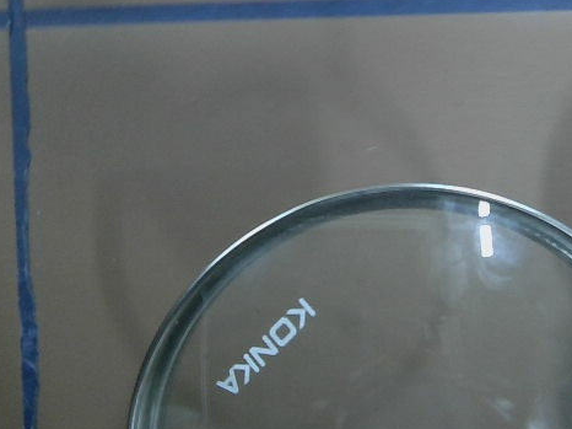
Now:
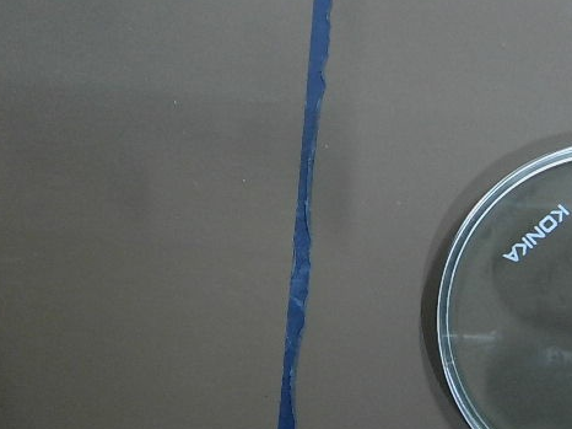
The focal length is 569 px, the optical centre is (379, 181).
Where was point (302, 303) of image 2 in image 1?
[34, 364]
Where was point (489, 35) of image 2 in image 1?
[179, 91]
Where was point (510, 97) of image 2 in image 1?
[205, 149]
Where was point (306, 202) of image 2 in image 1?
[25, 268]
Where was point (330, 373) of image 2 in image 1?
[68, 426]
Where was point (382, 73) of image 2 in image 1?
[82, 138]
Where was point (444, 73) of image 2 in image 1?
[141, 132]
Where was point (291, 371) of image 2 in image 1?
out of view
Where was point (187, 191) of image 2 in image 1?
out of view
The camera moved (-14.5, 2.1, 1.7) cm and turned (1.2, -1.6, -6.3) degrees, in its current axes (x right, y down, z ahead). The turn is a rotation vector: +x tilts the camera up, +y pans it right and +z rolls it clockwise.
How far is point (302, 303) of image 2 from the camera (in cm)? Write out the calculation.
Same point in image 1: (34, 364)
Lens distortion: small
Without the rotation = (34, 364) rotated by (-1.2, 1.6, 6.3) degrees = (35, 336)
Parallax in x = 35 - 302 = -267 px
Pixels from centre = 35 - 379 = -344 px
Depth = (focal length * move right - pixels from centre * move ahead) / parallax = (569 * (-14.5) - (-344) * 1.7) / (-267) = (-8250.5 - (-584.8)) / (-267) = -7665.7 / (-267) = 28.7 cm
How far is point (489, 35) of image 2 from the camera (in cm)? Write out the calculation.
Same point in image 1: (179, 91)
Lens distortion: small
Without the rotation = (179, 91) rotated by (-1.2, 1.6, 6.3) degrees = (208, 84)
Parallax in x = 208 - 489 = -281 px
Pixels from centre = 208 - 379 = -171 px
Depth = (focal length * move right - pixels from centre * move ahead) / parallax = (569 * (-14.5) - (-171) * 1.7) / (-281) = (-8250.5 - (-290.7)) / (-281) = -7959.8 / (-281) = 28.3 cm
